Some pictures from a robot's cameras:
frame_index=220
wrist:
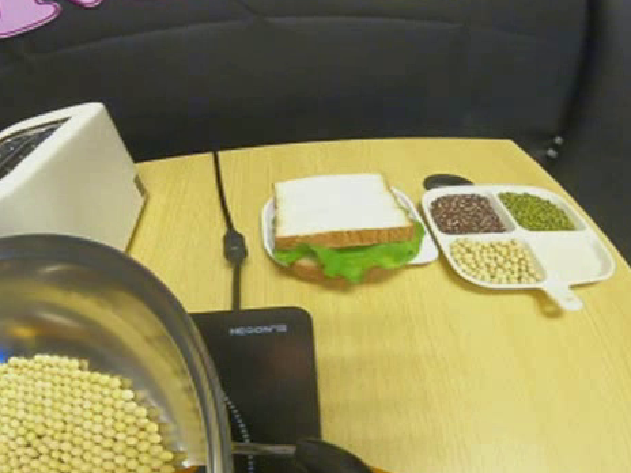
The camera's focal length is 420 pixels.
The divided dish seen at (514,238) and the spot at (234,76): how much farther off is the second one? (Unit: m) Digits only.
0.225
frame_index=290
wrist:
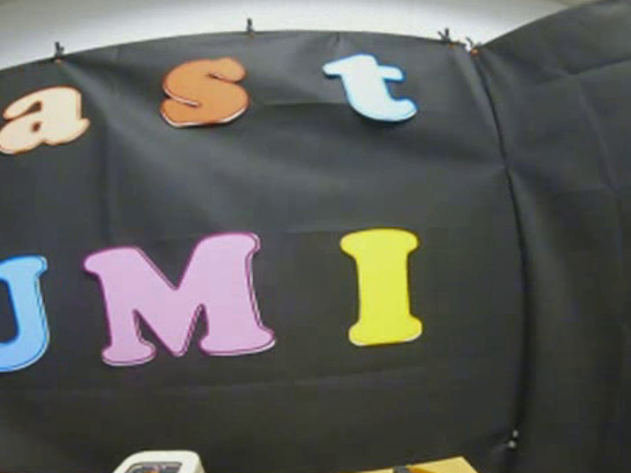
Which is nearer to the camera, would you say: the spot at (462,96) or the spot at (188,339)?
spot at (188,339)
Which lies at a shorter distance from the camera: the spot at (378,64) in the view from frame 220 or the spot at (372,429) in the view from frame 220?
spot at (372,429) in the view from frame 220
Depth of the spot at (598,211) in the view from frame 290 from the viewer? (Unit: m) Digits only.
0.720
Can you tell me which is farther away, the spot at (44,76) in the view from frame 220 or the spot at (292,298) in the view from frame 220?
spot at (44,76) in the view from frame 220
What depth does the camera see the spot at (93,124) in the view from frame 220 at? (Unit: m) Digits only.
0.301
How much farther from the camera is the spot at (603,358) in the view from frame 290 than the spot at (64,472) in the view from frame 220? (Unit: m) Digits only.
0.559
